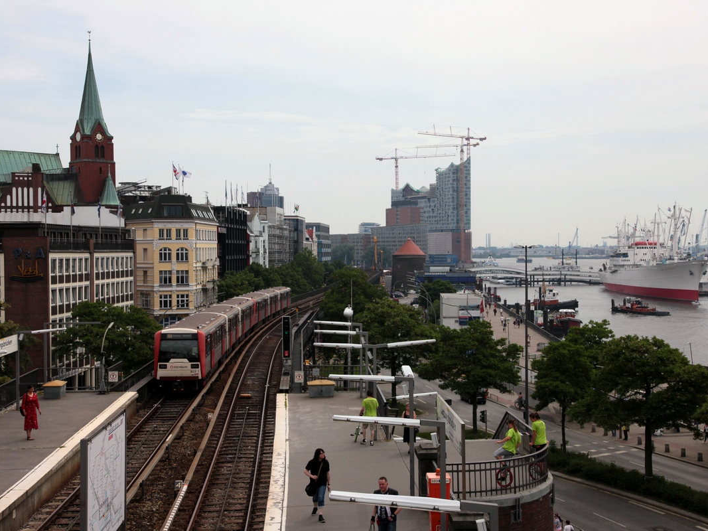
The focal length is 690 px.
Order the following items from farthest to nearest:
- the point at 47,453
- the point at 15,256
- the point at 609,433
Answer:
the point at 15,256, the point at 609,433, the point at 47,453

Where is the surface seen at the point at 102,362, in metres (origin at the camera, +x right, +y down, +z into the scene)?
(-10.44, 4.01, 28.66)

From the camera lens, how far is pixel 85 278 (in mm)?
60190

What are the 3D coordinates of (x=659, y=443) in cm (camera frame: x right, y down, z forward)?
(1734, 1010, 3961)

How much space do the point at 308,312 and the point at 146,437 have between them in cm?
5388

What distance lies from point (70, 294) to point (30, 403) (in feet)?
128

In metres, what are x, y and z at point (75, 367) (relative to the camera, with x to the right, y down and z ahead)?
(-22.08, 8.07, 54.65)

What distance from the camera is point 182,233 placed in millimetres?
77286

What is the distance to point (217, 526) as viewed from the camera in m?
15.5

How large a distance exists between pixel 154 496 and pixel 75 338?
92.3ft

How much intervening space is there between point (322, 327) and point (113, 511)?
4214cm

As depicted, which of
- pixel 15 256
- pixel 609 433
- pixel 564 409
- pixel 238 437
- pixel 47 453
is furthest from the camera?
pixel 15 256

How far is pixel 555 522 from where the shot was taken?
20057mm

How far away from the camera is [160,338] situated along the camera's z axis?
3115 cm

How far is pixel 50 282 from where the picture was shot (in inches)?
2061

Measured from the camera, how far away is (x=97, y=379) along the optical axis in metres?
54.5

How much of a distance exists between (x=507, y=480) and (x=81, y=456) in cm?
769

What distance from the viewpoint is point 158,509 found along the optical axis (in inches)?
665

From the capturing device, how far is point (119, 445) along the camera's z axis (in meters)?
12.0

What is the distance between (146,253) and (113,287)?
10.0m

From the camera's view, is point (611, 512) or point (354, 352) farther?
point (354, 352)

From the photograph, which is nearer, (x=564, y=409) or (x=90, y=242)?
(x=564, y=409)

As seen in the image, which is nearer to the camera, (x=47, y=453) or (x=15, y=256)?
(x=47, y=453)
